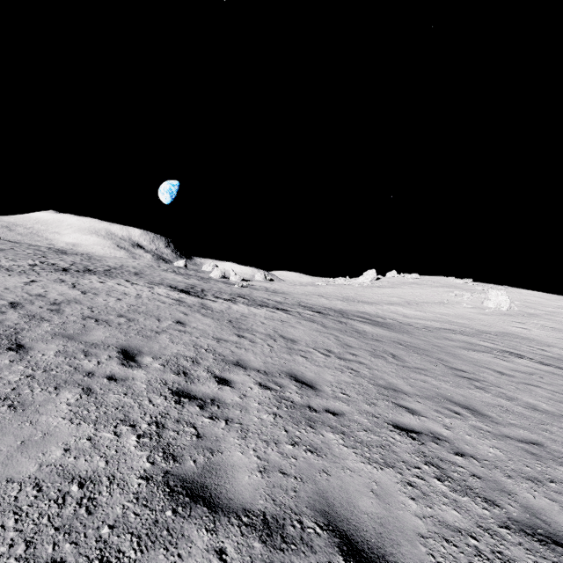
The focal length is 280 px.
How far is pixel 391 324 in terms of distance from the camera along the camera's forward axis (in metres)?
21.1

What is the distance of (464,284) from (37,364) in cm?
5682

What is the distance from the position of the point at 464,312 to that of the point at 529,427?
3020cm

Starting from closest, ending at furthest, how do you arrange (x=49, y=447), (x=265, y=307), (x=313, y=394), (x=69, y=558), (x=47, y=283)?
1. (x=69, y=558)
2. (x=49, y=447)
3. (x=313, y=394)
4. (x=47, y=283)
5. (x=265, y=307)

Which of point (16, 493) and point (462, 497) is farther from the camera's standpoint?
point (462, 497)

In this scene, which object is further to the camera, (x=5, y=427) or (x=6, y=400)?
(x=6, y=400)

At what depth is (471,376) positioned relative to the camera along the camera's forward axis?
9.82 meters

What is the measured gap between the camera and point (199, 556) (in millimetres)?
2318

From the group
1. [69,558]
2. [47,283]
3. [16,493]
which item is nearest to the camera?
[69,558]

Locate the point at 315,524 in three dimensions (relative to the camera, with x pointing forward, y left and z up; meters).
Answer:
(2.83, -0.34, -2.45)

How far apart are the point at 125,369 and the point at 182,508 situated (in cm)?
358

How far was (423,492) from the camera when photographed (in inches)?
142

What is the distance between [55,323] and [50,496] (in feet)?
21.4

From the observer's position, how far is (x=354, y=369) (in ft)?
27.6

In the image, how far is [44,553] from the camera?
6.95 ft

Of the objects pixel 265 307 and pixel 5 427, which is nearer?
pixel 5 427

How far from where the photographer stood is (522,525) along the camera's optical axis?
335cm

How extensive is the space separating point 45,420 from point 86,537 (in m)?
2.00

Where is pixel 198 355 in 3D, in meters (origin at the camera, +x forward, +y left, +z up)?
(7.17, 2.12, -1.89)

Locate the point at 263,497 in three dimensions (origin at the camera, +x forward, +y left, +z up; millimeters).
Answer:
(3055, 196, -2344)

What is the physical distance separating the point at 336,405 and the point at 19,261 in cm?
2602

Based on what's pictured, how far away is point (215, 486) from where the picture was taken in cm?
309

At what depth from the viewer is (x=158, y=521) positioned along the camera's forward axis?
2555 millimetres
